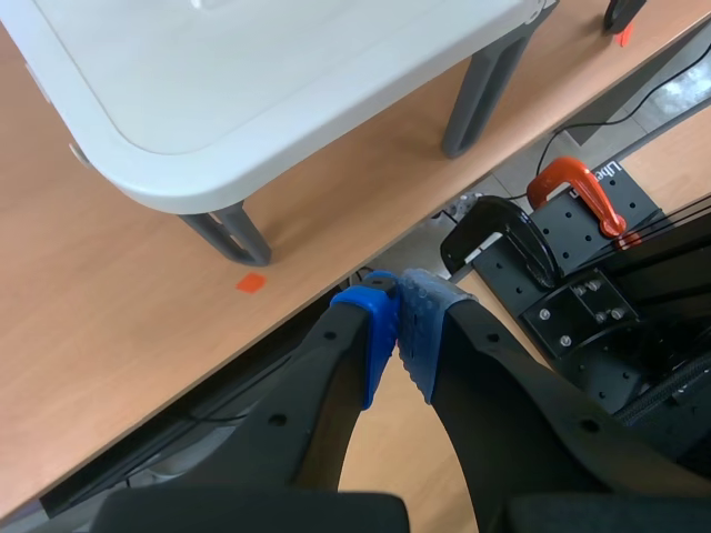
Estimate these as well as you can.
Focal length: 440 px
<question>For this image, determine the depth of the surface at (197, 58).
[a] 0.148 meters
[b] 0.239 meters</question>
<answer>b</answer>
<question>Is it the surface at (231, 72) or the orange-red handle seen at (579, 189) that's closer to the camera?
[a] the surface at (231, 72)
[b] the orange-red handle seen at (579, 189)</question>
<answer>a</answer>
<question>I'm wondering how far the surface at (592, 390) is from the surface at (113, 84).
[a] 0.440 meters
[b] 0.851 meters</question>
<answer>a</answer>
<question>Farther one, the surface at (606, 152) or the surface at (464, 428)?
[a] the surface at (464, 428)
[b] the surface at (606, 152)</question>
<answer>b</answer>
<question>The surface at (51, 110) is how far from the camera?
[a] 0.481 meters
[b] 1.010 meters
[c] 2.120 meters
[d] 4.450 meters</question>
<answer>a</answer>
